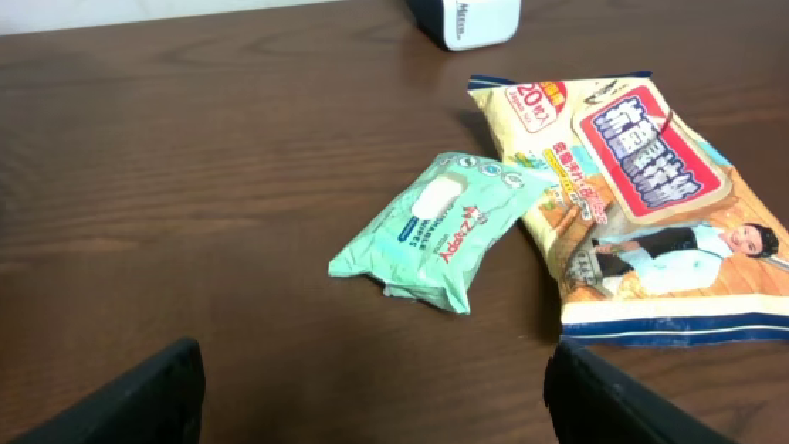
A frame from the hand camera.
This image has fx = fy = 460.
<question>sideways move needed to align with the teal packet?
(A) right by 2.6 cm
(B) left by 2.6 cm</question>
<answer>(A) right by 2.6 cm</answer>
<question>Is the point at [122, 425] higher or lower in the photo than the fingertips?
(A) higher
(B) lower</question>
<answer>(B) lower</answer>
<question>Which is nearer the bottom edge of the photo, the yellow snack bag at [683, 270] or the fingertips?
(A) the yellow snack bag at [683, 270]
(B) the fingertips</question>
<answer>(B) the fingertips</answer>
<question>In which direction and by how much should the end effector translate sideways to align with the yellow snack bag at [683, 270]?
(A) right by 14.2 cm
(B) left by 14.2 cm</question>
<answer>(A) right by 14.2 cm</answer>
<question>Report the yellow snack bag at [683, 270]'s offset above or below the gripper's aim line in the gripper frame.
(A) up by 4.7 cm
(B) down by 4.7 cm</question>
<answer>(B) down by 4.7 cm</answer>
